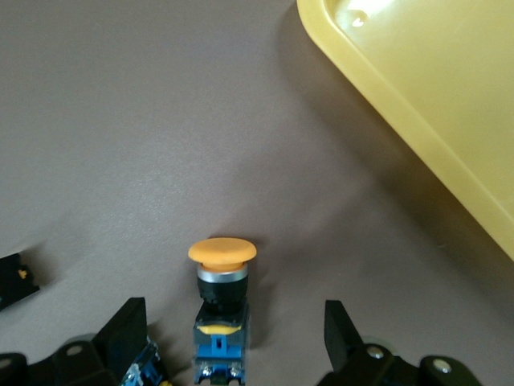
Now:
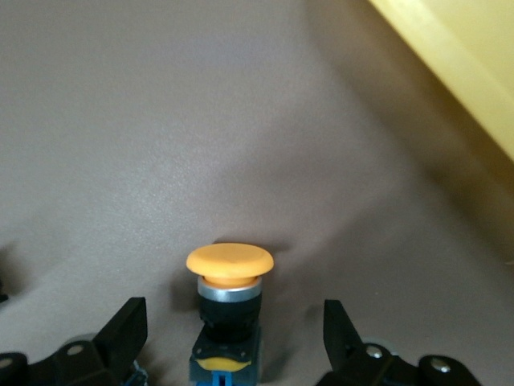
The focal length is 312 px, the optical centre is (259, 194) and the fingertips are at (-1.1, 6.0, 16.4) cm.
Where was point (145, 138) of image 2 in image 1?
[150, 155]
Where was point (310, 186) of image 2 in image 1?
[285, 190]
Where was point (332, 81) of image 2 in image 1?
[300, 106]
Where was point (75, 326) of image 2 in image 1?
[96, 309]
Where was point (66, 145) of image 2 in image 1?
[84, 161]
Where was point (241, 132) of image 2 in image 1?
[228, 148]
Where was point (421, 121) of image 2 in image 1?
[370, 137]
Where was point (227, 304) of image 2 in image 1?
[221, 284]
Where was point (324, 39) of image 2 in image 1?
[292, 73]
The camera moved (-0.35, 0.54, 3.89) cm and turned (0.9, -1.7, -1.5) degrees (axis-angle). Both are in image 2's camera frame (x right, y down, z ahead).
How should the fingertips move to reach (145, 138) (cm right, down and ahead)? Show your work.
In image 1: (150, 155)
Lens distortion: small
Corrected for the turn = (150, 155) rotated by (-0.9, 1.7, 1.5) degrees = (161, 158)
Shift in y = 158 - 138 = 20 px
Pixels from centre = 158 - 194 = -36 px
Depth = (focal length * move down - pixels from centre * move ahead) / shift = (312 * 0.54 - (-36) * 3.89) / 20 = (168.48 - (-140.04)) / 20 = 308.52 / 20 = 15.4 cm
Right of the camera = (x - centre x) * depth / focal length = (145 - 259) * 15.4 / 312 = -5.6 cm
Down from the camera = (y - centre y) * depth / focal length = (138 - 194) * 15.4 / 312 = -2.8 cm
Offset = (right, down, depth) - fingertips = (-5.6, -2.8, 15.4) - (-1.1, 6.0, 16.4) = (-4.5, -8.8, -1.0) cm
Between the fingers? no
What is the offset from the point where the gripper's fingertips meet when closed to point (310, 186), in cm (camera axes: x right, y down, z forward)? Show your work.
In image 1: (285, 190)
Lens distortion: small
Corrected for the turn = (285, 190) rotated by (-0.9, 1.7, 1.5) degrees = (294, 196)
Shift in x = 294 - 310 = -16 px
Pixels from centre = 294 - 259 = 35 px
Depth = (focal length * move right - pixels from centre * move ahead) / shift = (312 * (-0.35) - 35 * 3.89) / (-16) = (-109.2 - 136.15) / (-16) = -245.35 / (-16) = 15.3 cm
Right of the camera = (x - centre x) * depth / focal length = (310 - 259) * 15.3 / 312 = 2.5 cm
Down from the camera = (y - centre y) * depth / focal length = (186 - 194) * 15.3 / 312 = -0.4 cm
Offset = (right, down, depth) - fingertips = (2.5, -0.4, 15.3) - (-1.1, 6.0, 16.4) = (3.6, -6.4, -1.1) cm
Between the fingers? no
